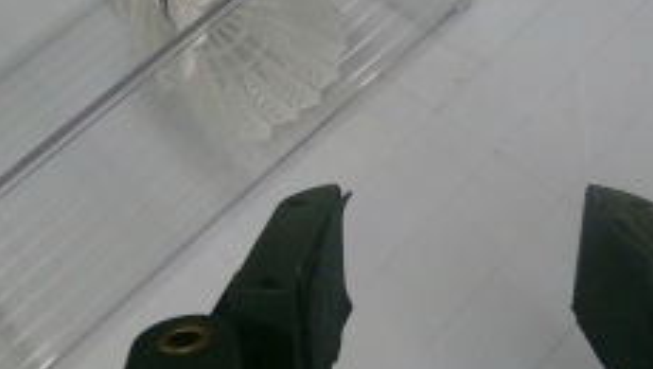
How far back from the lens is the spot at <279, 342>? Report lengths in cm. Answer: 7.5
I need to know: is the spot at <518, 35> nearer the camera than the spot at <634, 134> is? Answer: no
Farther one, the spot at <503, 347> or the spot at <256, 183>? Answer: spot at <256, 183>
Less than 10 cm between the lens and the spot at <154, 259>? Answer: no
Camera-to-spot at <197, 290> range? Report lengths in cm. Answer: 22.9
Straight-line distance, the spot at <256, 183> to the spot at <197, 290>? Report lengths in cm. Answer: 4.7
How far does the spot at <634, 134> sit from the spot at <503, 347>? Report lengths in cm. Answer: 9.2
